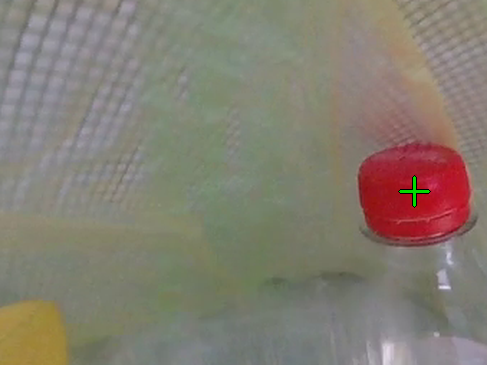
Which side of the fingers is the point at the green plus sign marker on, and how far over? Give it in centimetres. right 3.0 cm
